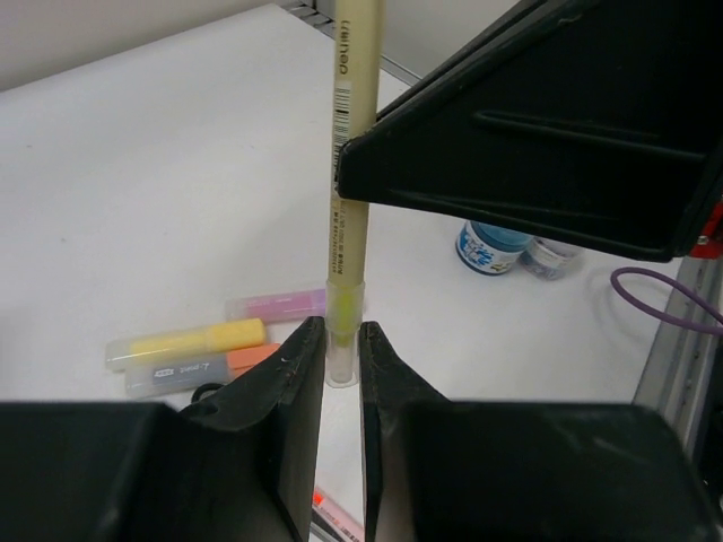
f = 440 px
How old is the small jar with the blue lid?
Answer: I can't tell its age from the photo.
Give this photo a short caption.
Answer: Gripper holding a pen above a white table
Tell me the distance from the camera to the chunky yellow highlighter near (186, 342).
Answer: 13.3 inches
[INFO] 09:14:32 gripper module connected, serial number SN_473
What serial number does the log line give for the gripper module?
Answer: SN_473
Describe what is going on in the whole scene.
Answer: A black gripper holds a slim, pale yellow pen-like marker with a clear end upright over a white table. Several thick markers lie on the table on the left, and two small jars stand on the right. A thin purple cord loops near the right edge.
